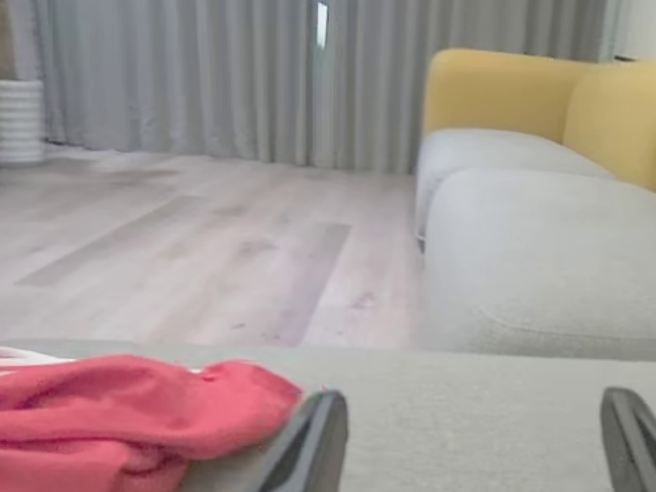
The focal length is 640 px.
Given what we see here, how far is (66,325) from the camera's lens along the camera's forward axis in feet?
4.899

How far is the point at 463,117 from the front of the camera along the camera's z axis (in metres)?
2.845

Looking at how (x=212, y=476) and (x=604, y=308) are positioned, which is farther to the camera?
(x=604, y=308)

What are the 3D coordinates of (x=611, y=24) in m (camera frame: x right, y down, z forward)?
(1.447, -1.147, 3.279)

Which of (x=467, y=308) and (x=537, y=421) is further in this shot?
(x=467, y=308)

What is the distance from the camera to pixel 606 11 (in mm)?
3437

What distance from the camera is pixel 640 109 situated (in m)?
1.807

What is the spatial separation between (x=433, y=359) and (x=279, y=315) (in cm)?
114.8

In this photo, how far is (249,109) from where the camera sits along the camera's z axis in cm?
382.7

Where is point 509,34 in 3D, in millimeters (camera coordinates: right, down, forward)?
(979, -1134, 3552)

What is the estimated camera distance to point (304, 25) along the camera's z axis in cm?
370.0

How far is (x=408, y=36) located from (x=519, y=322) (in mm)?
3225

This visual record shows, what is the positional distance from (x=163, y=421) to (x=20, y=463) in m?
0.056

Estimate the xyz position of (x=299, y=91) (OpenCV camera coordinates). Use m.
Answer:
(-0.130, -0.819, 3.771)

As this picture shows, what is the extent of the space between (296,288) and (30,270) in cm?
67.5

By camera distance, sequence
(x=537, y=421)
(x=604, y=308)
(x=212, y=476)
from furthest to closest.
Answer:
(x=604, y=308) > (x=537, y=421) > (x=212, y=476)

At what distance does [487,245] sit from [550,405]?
54.7cm

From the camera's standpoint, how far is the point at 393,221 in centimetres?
256.5

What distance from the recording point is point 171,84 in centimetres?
384.8

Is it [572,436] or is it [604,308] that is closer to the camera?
[572,436]

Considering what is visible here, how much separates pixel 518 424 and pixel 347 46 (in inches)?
139.18

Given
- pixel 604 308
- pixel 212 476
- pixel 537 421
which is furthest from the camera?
pixel 604 308

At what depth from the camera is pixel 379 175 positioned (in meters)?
3.592
